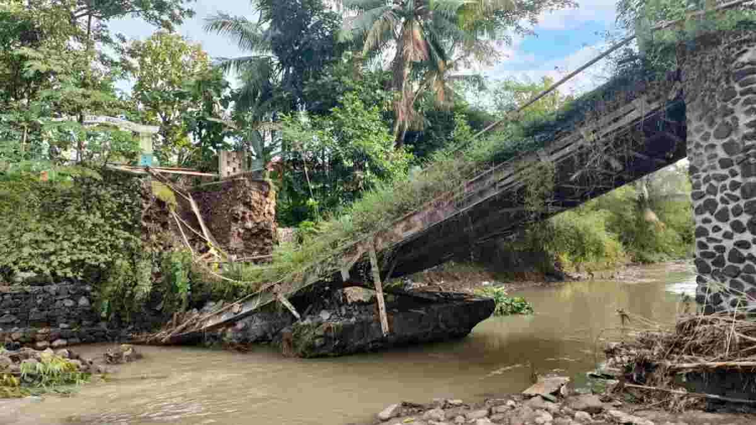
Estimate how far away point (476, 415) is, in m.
5.45
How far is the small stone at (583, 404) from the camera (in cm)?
554.9
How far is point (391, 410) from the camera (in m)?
5.87
